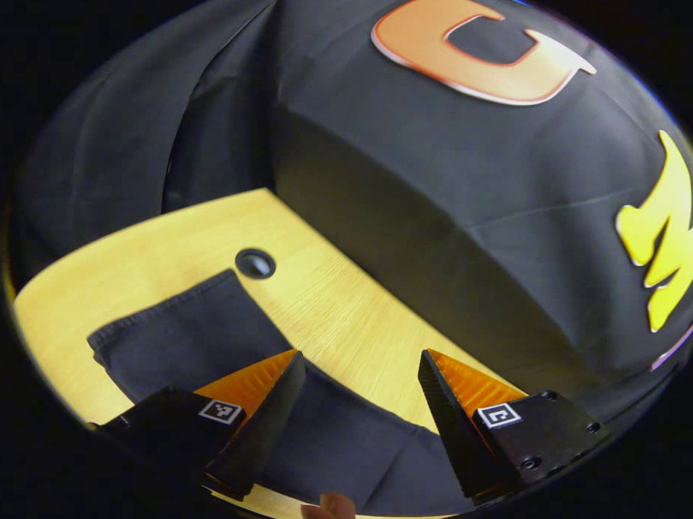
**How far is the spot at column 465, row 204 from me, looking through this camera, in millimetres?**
approx. 242 millimetres

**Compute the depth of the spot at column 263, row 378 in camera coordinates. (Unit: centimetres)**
approx. 10.3 centimetres

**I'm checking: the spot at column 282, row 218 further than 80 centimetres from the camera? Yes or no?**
no

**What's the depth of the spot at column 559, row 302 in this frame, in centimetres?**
approx. 22.1 centimetres

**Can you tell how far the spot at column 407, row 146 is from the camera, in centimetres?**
approx. 24.7 centimetres

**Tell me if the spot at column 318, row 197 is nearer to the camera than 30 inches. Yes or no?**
yes

